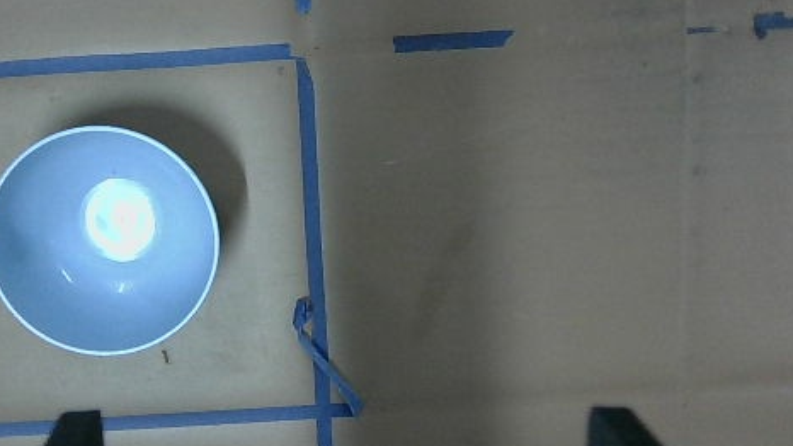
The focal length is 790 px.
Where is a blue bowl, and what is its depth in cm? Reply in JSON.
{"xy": [101, 240], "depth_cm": 50.7}
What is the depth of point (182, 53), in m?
0.49
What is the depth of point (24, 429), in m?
0.53
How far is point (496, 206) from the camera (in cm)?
50.3
